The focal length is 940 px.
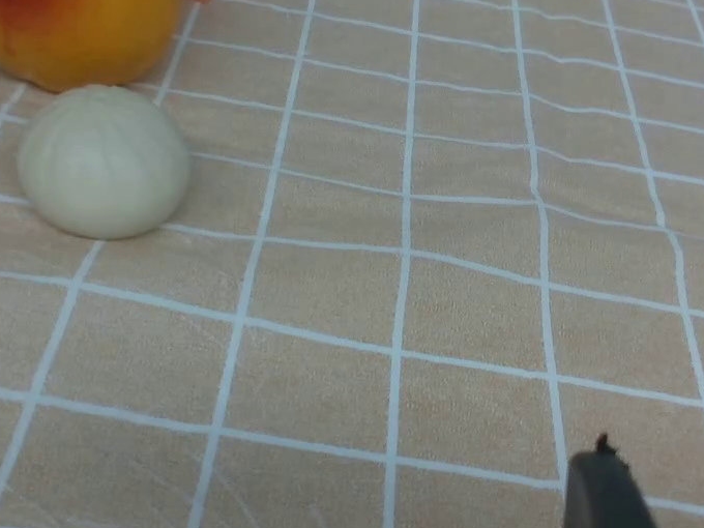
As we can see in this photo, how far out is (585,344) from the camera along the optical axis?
0.298 meters

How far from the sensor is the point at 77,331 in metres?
0.266

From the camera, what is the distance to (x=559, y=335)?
29.9 cm

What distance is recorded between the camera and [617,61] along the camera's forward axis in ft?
1.439

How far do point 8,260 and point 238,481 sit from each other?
103 millimetres

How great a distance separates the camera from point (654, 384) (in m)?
0.291

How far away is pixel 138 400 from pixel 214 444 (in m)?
0.025

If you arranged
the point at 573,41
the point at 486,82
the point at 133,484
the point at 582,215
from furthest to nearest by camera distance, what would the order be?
the point at 573,41, the point at 486,82, the point at 582,215, the point at 133,484

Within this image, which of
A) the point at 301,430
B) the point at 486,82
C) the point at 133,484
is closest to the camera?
the point at 133,484

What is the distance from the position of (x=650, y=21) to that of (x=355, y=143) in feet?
0.659

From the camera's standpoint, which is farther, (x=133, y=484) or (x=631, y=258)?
(x=631, y=258)

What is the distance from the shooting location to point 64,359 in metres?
0.259

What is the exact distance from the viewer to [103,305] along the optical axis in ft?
0.903

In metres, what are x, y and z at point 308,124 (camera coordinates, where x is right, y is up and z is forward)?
(-0.017, 0.053, 0.362)

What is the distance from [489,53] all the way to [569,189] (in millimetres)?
98

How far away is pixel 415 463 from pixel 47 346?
4.23 inches

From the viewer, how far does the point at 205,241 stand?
0.303 meters

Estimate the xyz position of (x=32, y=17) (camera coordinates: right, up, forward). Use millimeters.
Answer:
(-107, 83, 318)

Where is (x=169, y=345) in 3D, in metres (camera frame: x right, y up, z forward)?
(-0.053, -0.023, 0.269)

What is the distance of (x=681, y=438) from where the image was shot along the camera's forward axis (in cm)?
27.7

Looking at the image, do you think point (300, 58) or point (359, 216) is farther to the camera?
point (300, 58)

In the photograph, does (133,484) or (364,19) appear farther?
(364,19)

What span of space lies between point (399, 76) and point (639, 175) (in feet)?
0.349
